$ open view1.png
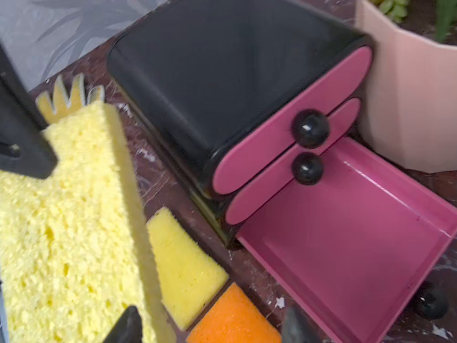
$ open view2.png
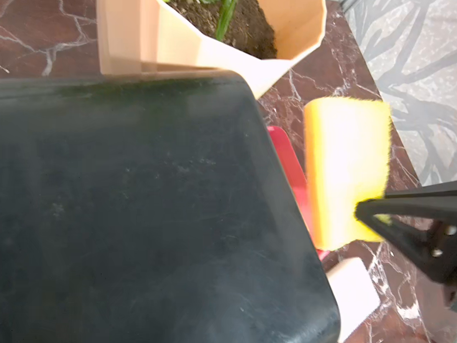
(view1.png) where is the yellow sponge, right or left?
left
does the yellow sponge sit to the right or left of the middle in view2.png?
right
